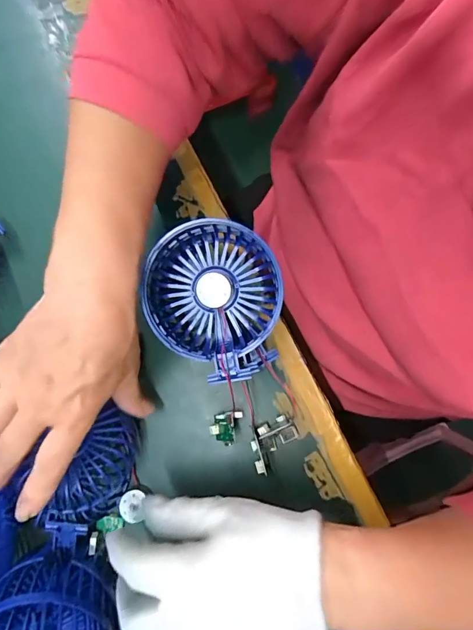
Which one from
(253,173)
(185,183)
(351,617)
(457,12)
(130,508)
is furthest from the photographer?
(253,173)

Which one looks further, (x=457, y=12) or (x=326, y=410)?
(x=326, y=410)

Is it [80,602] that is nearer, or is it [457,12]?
[457,12]

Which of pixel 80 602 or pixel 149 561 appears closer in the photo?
pixel 149 561

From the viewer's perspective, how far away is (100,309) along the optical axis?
0.694 feet

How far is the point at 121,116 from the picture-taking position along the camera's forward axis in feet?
0.702

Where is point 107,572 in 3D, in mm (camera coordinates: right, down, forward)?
(-93, 183, 277)

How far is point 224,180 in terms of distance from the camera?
1.754 feet

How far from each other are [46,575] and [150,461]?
3.78 inches

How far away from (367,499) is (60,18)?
50.7 centimetres

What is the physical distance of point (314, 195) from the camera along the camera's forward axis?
11.51 inches

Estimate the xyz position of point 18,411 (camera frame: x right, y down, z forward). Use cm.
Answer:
(-12.4, 5.5, 21.6)

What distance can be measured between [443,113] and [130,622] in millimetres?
300

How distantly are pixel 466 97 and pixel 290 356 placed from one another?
194mm

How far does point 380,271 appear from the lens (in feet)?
0.853

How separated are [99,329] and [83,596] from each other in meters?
0.168

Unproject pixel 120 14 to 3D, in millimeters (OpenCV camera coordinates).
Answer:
(-64, -166, 206)

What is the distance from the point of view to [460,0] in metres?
0.164

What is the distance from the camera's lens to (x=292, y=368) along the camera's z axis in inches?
12.12

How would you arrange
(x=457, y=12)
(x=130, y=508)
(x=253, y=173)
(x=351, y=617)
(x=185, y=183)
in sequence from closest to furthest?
(x=457, y=12)
(x=351, y=617)
(x=130, y=508)
(x=185, y=183)
(x=253, y=173)

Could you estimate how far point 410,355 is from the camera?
26.2cm

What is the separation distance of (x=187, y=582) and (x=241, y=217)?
1.496 feet

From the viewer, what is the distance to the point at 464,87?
0.179 metres
